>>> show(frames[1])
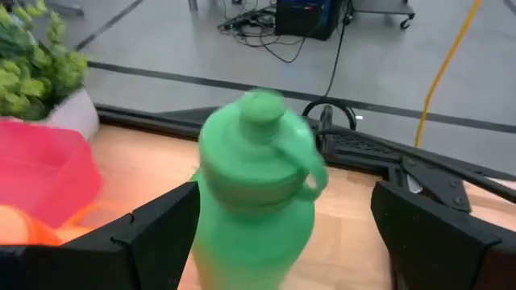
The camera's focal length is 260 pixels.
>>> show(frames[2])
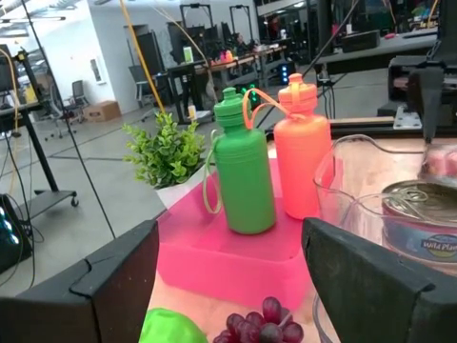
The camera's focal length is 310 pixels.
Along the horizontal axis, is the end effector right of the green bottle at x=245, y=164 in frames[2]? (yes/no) no
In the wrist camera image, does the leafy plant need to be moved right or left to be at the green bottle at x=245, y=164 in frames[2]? right
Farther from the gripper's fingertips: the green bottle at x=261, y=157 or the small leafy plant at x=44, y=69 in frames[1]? the small leafy plant
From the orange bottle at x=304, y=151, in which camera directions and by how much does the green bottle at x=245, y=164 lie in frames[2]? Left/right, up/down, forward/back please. 3.0 inches left / 0.7 inches down / 0.1 inches back
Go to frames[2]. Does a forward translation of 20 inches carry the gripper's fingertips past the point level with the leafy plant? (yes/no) yes
